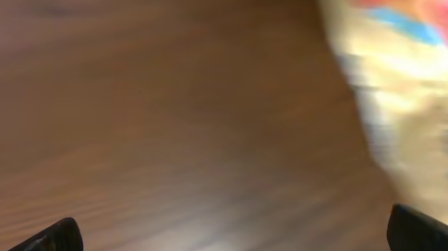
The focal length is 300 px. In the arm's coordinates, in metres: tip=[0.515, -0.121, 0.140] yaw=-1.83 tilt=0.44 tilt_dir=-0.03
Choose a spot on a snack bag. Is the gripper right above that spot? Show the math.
Snack bag: pixel (426, 19)
Spot straight below the gripper: (247, 171)
Error right in the image ≈ 0.126 m
Error up in the image ≈ 0.113 m
Image right, in the arm's axes = (cos(yaw), sin(yaw)) = (cos(-1.83), sin(-1.83)) = (-0.256, -0.967)
Image up, in the arm's axes = (-sin(yaw), cos(yaw)) = (0.967, -0.256)
Move = error right × image right + error up × image up = 0.126 × (-0.256, -0.967) + 0.113 × (0.967, -0.256) = (0.077, -0.151) m
New position = tip + move = (0.515, -0.121) + (0.077, -0.151) = (0.592, -0.272) m
Distance to move = √(0.077² + (-0.151)²) = 0.169 m
Lined up (within 0.02 m)? 0.169 ≥ 0.02, so no
